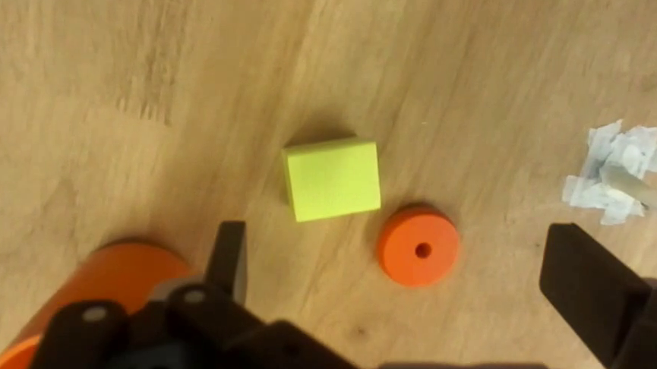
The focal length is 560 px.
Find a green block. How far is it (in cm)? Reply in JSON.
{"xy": [330, 168], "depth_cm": 21.1}
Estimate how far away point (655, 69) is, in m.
0.244
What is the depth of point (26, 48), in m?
0.212
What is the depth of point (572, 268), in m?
0.144
